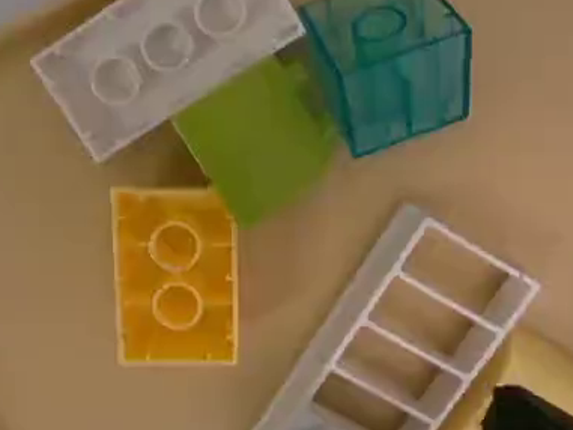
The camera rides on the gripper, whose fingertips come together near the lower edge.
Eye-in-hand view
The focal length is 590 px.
Input: What left-right shift would put the TCP in line with the green block at (x=253, y=143)? Reply in plain English.
Output: The left/right displacement of the green block at (x=253, y=143) relative to the tool tip is 8 mm to the right.
Input: Using the camera on my hand, how far up or down is the green block at (x=253, y=143) from where I point? Reply in plain English.
Output: In the gripper's frame, the green block at (x=253, y=143) sits relative to its pointing line, up or down, at 24 mm up.
Input: Along the approach direction, how far is the green block at (x=253, y=143) past the fingertips? Reply in plain English.
Output: Only counting the approach direction, the green block at (x=253, y=143) is forward of the fingertip plane by 65 mm.
